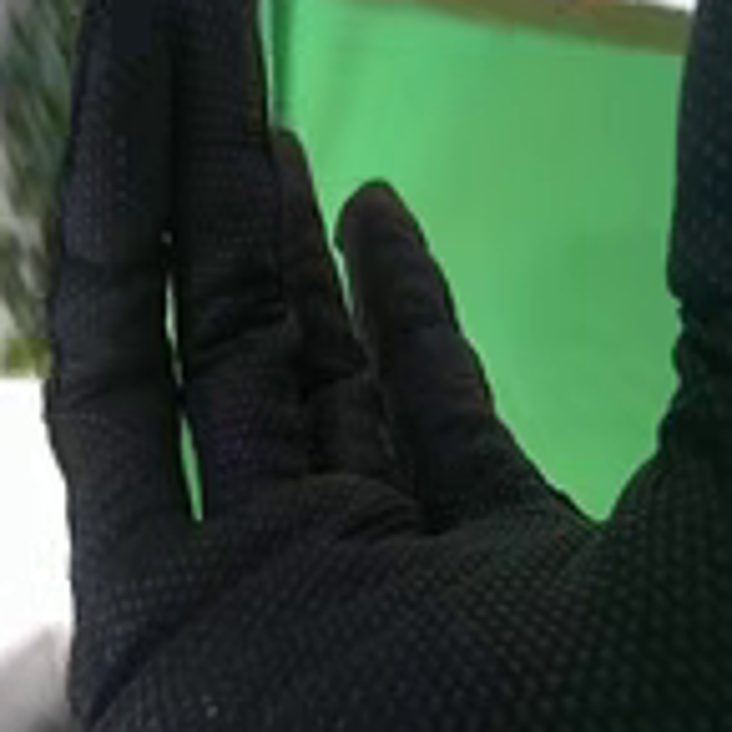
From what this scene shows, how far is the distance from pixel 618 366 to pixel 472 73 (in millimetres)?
433

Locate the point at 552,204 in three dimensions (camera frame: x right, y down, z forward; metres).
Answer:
(0.368, -0.182, 1.156)

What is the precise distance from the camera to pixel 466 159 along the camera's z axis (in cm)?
119.8

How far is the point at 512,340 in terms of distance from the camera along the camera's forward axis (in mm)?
1181

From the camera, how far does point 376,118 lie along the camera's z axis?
1.246 meters

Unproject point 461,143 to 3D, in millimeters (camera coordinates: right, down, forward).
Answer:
(199, -263, 1200)

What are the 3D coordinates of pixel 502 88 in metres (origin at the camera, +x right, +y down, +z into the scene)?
(0.277, -0.321, 1.175)

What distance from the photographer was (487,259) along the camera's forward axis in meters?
1.188

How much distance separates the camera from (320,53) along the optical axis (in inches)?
49.79

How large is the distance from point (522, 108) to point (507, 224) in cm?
13.6

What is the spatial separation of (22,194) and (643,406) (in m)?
2.551

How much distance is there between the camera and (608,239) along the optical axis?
113.4cm

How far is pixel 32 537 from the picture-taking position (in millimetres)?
2912

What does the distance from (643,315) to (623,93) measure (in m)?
0.244

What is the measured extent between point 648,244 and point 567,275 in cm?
14.6

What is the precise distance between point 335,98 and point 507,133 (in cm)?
37.4

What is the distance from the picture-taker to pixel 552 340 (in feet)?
3.819

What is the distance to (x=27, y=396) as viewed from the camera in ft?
8.896
